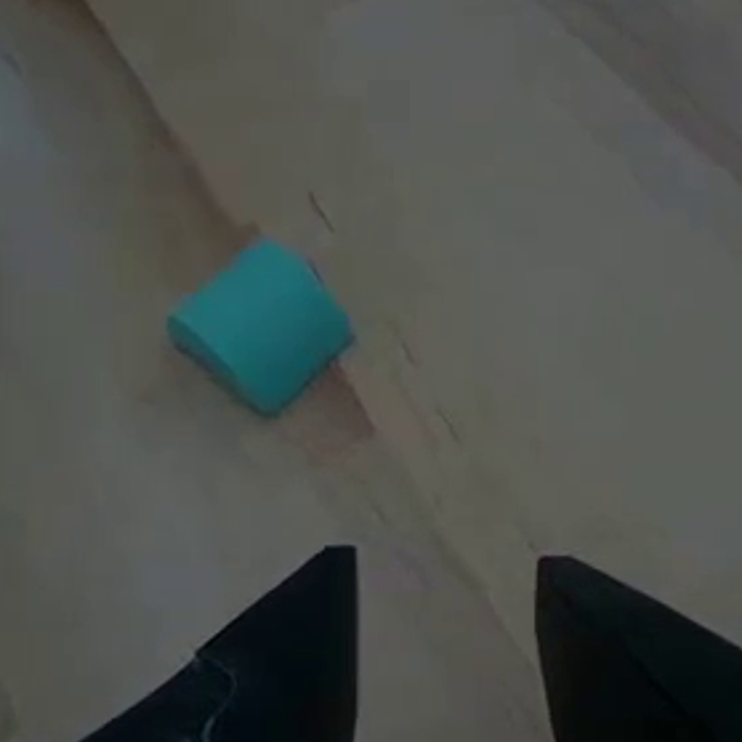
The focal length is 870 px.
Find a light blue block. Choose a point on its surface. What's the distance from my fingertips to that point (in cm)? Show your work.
Where the fingertips would meet: at (461, 585), depth ≈ 10.9 cm
Light blue block: at (256, 325), depth ≈ 19.3 cm
Forward = object depth - fingertip depth = 19.3 - 10.9 = 8.4 cm
Right of the fingertips ≈ -3.7 cm
Down from the fingertips ≈ -4.4 cm
Distance = √(forward² + right² + down²) = √(8.4² + (-3.7)² + (-4.4)²) = 10.2 cm
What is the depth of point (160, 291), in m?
0.222
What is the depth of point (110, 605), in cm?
18.2
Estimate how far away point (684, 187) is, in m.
0.216
